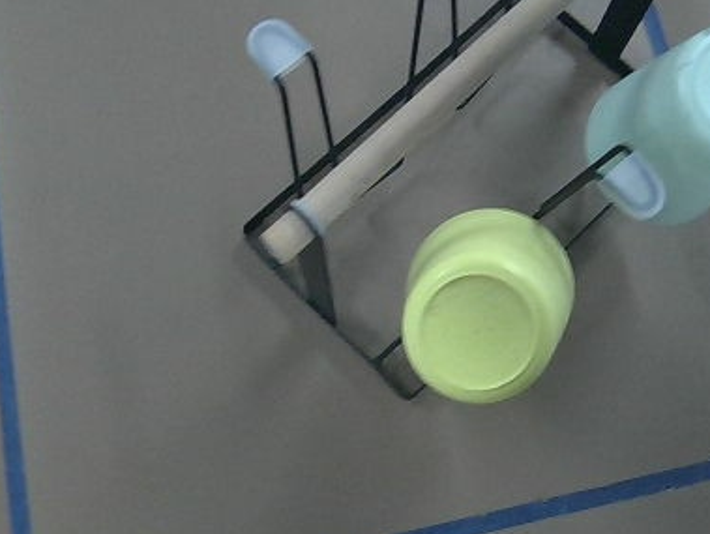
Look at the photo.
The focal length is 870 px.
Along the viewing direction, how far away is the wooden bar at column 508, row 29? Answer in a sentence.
The range from the camera to the wooden bar at column 508, row 29 is 33.0 centimeters.
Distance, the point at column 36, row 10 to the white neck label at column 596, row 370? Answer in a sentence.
No white neck label in view, so I can't say.
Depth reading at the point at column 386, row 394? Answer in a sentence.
The distance between the lens and the point at column 386, row 394 is 47.5 centimeters.
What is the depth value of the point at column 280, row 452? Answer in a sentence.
Relative to the camera, the point at column 280, row 452 sits at a depth of 46.8 centimeters.
